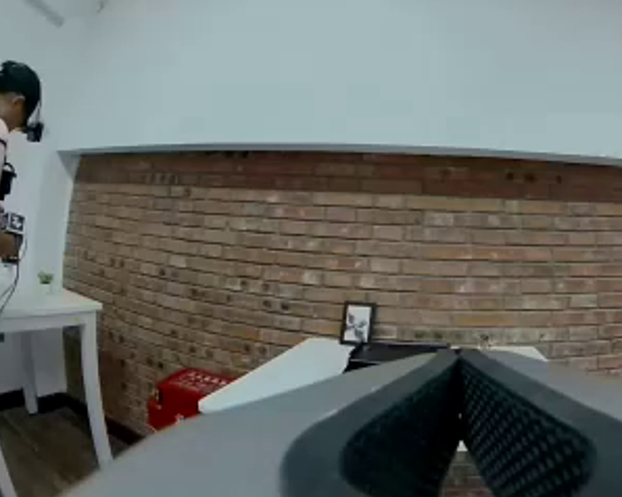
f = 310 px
Input: Work out how far the surface at <418, 270> is from the camera's viewpoint. Use centimetres. Just the number.
Output: 104.8
Input: Find the distance between the surface at <545, 159> and the camera. Use centimetres. Just the number.
Output: 79.0
Input: Estimate the camera's range to the surface at <330, 234>. Use centimetres. Just the number.
Output: 117.7
Input: Depth reading at the surface at <606, 180> in centimetres? Just the number.
Output: 76.7
Input: Estimate the distance from the camera to the surface at <558, 136>. Use centimetres. Just the number.
Output: 73.5
Input: Straight-line distance, the surface at <278, 360> to the surface at <606, 180> in centimetres? Just the number.
Output: 126.4
